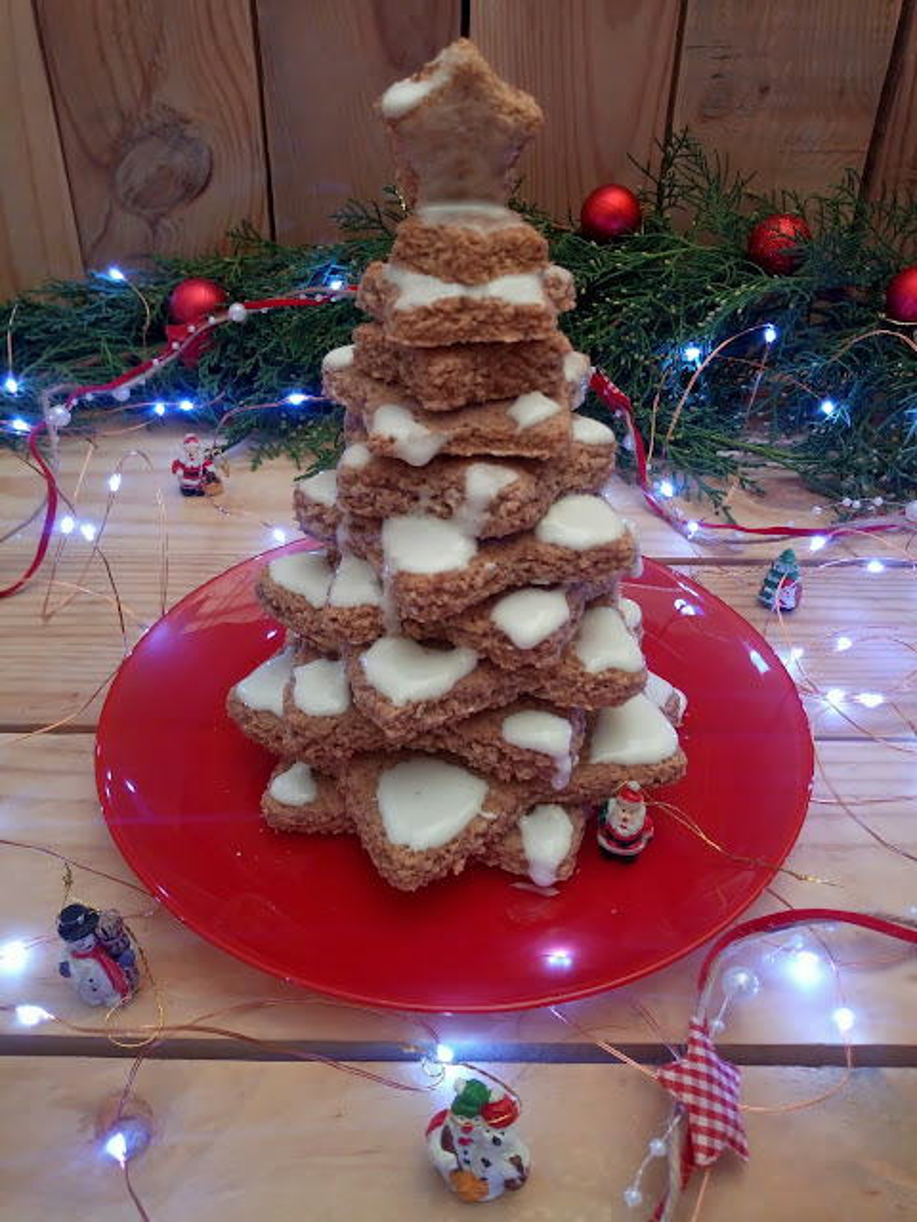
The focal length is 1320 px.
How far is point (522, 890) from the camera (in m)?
0.440
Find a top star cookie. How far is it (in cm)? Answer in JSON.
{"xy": [457, 130], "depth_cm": 37.7}
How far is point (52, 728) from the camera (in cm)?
53.1
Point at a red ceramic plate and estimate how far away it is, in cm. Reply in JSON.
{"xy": [470, 911], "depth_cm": 43.3}
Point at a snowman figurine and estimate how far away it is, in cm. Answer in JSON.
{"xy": [478, 1142], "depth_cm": 37.1}
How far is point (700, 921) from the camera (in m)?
0.418
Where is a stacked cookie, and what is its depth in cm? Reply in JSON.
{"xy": [457, 541], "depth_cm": 40.9}
